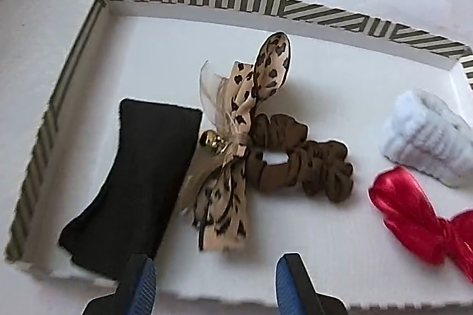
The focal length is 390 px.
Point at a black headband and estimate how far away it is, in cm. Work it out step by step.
Location: (135, 184)
Endpoints: (96, 273), (165, 104)
Size in pixels = sqrt((165 - 96)^2 + (273 - 104)^2) = 183 px
True size ≈ 10.3 cm
Depth = focal length * true size / size in pixels = 390 * 10.3 / 183 = 22.0 cm
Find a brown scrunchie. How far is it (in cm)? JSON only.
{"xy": [256, 153], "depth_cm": 23.1}
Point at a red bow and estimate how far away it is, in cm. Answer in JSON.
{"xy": [432, 228], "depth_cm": 21.7}
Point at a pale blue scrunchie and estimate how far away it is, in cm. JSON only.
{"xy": [432, 139], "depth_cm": 22.9}
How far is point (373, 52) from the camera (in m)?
0.313
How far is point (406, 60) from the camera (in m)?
0.315
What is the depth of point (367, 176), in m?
0.255
